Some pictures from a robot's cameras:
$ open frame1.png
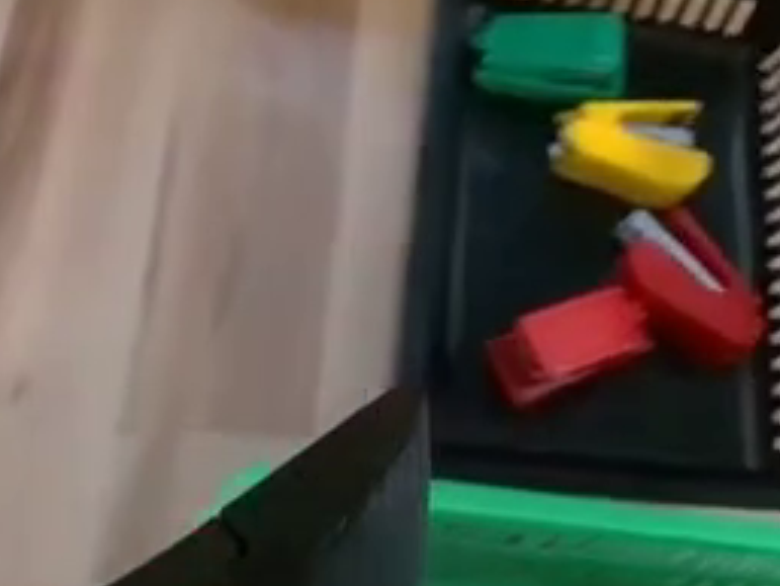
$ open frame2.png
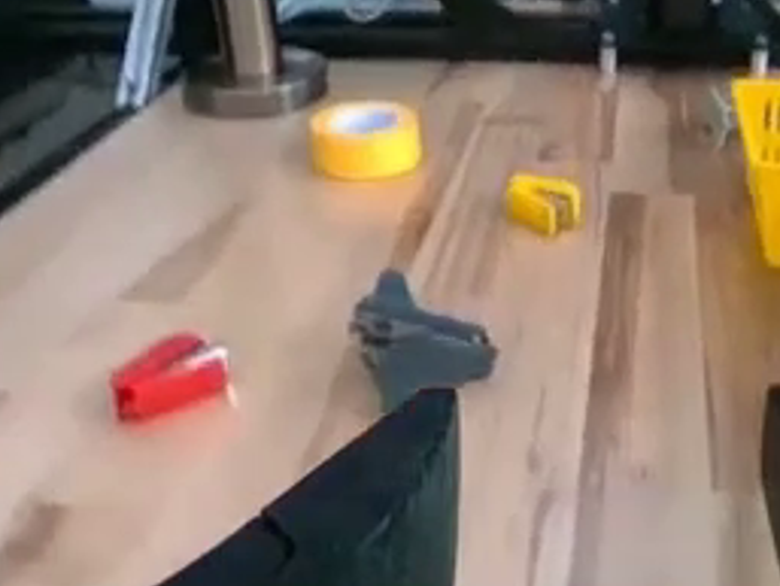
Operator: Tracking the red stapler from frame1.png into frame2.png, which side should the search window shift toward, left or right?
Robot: Left.
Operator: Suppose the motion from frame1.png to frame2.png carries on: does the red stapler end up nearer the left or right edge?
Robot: Left.
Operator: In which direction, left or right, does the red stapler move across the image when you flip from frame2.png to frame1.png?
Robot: Right.
